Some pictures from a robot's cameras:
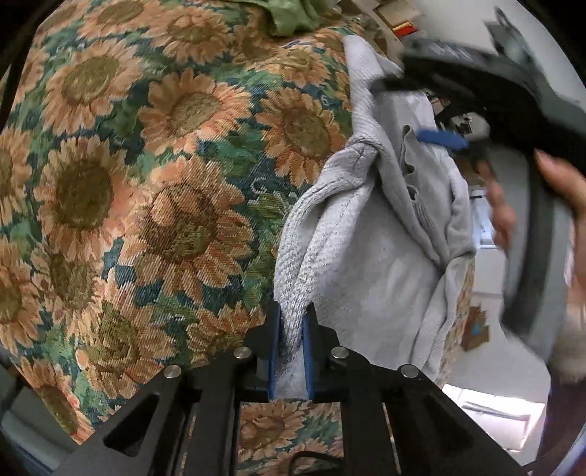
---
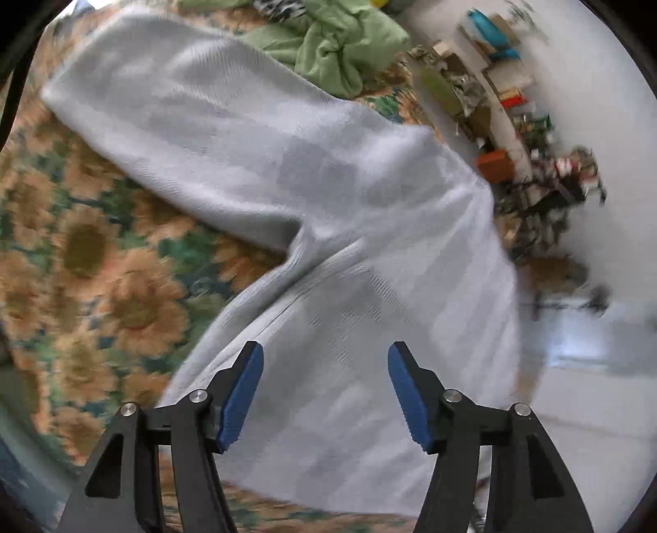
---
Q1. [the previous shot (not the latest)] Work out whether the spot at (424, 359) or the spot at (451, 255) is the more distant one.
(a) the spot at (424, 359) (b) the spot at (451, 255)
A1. (b)

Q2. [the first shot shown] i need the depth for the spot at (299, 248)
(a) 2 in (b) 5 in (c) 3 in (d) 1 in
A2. (b)

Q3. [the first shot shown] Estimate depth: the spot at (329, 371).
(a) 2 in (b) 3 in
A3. (b)

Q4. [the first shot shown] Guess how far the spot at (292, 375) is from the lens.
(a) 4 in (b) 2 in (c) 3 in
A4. (a)

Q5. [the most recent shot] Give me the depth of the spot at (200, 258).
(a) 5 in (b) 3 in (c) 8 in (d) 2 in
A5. (c)

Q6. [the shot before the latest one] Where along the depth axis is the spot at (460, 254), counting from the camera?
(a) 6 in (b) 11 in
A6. (b)

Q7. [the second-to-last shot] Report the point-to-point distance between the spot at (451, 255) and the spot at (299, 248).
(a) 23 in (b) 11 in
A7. (b)

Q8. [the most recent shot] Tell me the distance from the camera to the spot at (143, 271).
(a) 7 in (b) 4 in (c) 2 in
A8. (a)

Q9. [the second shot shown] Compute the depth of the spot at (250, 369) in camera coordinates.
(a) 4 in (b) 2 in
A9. (a)

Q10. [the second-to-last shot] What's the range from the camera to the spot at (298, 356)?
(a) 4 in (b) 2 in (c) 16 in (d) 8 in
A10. (a)

